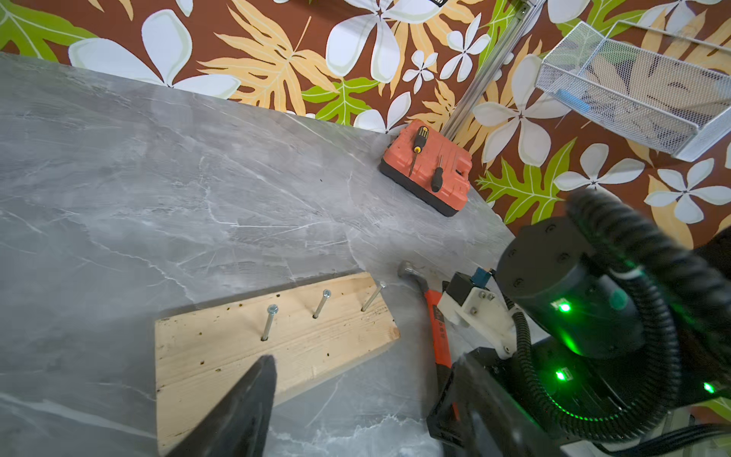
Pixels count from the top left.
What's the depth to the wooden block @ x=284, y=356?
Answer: Estimated at 21.1 centimetres.
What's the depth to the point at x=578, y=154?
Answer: Estimated at 57.8 centimetres.
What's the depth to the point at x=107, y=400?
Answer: Estimated at 18.2 centimetres.
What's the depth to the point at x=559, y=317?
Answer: Estimated at 13.2 centimetres.
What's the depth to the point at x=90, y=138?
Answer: Estimated at 31.1 centimetres.
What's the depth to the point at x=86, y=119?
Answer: Estimated at 32.7 centimetres.
